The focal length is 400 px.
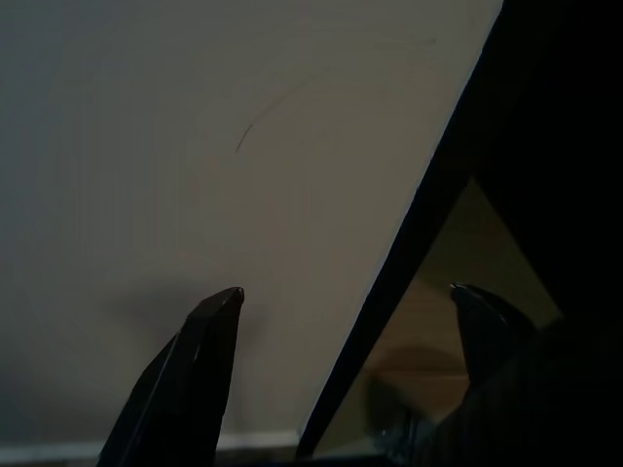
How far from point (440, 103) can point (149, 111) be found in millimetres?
176

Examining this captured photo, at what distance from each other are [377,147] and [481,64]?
0.077 meters

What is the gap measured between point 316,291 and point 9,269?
9.23 inches

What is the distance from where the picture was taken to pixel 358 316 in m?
0.367

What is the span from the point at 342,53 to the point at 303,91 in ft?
0.100

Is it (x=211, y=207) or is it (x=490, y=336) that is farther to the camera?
(x=211, y=207)

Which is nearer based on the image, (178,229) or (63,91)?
(63,91)

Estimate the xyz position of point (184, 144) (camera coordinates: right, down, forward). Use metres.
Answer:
(-0.079, -0.052, 0.246)

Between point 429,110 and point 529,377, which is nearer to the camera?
point 529,377

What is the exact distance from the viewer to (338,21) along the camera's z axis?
8.29 inches

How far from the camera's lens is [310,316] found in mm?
359

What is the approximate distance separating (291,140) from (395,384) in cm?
57.3

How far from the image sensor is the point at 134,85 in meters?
0.221

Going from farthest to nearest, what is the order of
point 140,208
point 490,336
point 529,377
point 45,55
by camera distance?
point 140,208 > point 45,55 > point 490,336 > point 529,377

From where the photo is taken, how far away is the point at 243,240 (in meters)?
0.297

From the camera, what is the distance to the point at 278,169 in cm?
26.4

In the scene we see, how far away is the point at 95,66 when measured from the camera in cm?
21.3

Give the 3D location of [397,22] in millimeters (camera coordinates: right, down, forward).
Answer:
(47, -112, 214)

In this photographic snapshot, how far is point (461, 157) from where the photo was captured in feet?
0.895

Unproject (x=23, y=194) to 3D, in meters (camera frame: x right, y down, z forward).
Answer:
(-0.187, -0.022, 0.255)

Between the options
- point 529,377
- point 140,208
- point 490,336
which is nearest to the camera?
point 529,377

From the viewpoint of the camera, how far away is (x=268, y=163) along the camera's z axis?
260 mm

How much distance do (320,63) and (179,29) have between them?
0.253 feet
